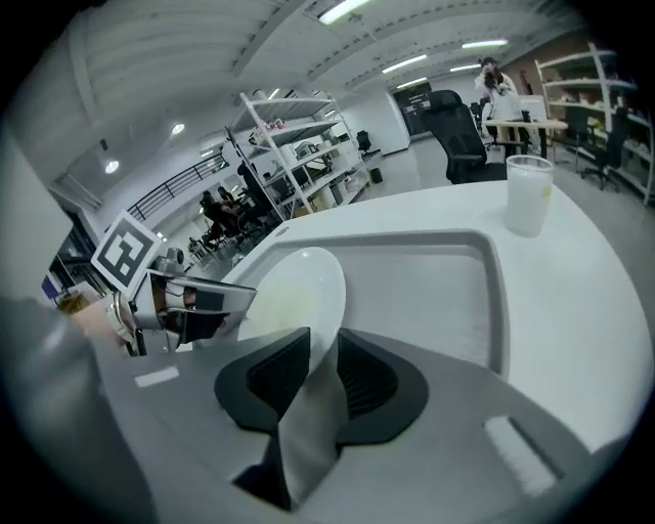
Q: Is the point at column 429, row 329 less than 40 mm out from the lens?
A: no
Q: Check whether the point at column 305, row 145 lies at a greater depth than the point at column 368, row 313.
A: yes
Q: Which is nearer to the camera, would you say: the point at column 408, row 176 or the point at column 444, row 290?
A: point at column 444, row 290
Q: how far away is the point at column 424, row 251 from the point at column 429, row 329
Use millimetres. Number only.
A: 75
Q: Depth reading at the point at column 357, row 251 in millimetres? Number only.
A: 189
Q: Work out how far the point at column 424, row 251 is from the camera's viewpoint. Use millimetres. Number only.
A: 134
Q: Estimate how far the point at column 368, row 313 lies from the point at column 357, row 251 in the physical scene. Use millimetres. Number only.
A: 86
